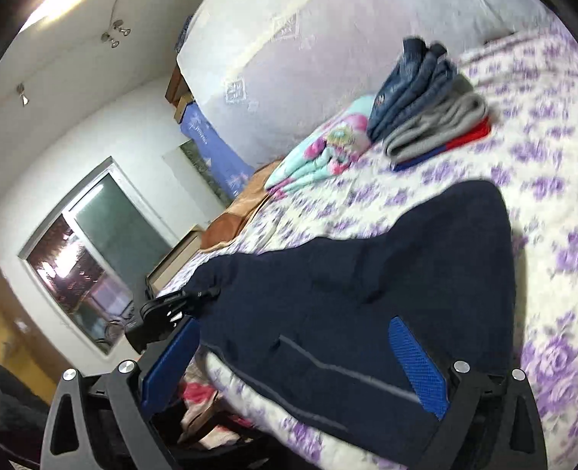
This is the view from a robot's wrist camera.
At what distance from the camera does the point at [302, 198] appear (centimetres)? 68.1
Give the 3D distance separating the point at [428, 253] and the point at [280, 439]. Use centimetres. 21.5
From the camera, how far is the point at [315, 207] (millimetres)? 523
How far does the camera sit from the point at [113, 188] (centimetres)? 151.7
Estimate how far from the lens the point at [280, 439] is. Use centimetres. 15.6
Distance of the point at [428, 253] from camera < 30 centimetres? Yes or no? yes
